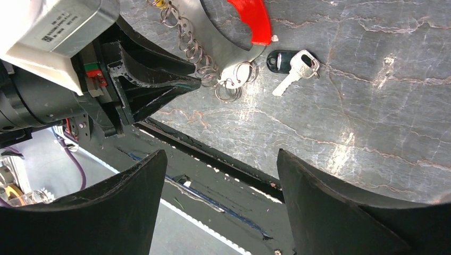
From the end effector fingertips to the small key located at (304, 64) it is 12 centimetres.
